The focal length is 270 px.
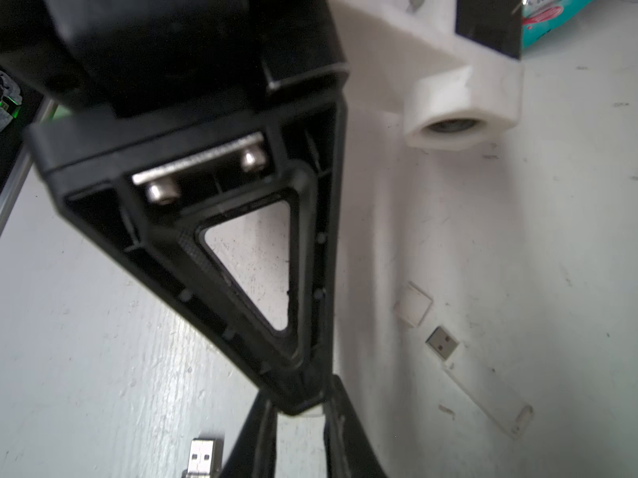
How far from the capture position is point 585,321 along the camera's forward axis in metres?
0.16

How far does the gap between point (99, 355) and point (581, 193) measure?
31.9cm

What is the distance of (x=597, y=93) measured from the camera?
22.3cm

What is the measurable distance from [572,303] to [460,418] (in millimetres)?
93

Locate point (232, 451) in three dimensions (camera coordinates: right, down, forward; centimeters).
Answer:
(-2.1, 4.7, 6.2)

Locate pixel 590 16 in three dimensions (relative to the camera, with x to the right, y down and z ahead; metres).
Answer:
(0.239, -0.183, 0.253)

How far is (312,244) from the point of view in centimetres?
7.0

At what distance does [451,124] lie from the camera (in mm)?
105

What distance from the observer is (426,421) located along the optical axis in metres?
0.14

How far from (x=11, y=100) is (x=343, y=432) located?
30.8 centimetres

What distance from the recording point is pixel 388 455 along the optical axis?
0.451 feet

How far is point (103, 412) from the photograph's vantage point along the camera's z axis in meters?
0.14

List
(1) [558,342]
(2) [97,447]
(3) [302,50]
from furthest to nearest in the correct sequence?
(1) [558,342], (2) [97,447], (3) [302,50]

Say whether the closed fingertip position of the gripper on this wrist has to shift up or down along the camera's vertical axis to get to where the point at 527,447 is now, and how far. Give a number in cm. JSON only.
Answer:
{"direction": "down", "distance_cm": 4.6}

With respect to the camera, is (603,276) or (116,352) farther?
(603,276)

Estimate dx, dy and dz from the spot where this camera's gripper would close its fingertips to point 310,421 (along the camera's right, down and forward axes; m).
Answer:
(0.001, 0.039, 0.046)

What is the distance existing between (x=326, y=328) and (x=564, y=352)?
0.16 meters

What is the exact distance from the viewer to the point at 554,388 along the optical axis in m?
0.15

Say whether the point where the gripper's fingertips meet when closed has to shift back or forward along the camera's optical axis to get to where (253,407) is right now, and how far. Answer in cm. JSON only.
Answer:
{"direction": "back", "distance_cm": 1.8}

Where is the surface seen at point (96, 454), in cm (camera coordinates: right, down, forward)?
(-11.5, 10.4, 13.2)

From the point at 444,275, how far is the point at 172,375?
167mm

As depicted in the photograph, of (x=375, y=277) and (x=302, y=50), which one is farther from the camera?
(x=375, y=277)

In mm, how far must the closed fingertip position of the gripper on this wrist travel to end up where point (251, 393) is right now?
64

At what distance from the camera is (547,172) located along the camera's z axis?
197 mm

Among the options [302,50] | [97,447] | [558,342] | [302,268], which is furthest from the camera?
[558,342]

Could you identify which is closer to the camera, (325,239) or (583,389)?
(325,239)

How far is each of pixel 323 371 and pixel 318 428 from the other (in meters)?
0.08
